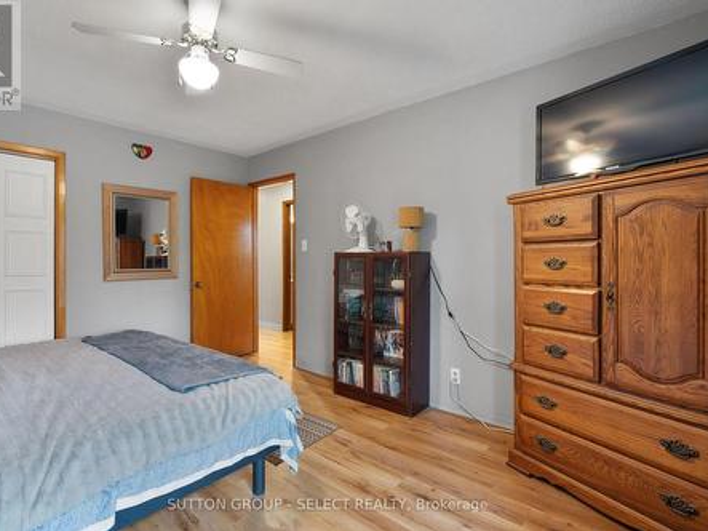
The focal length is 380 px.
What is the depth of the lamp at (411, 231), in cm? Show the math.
Opposite edges: (412, 205), (412, 251)
Physical span ≈ 33.9 cm
Span in pixels = 251 - 205 = 46 px
Distance from the camera = focal length × physical span / span in pixels = 380 × 33.9 / 46 = 280.0 cm
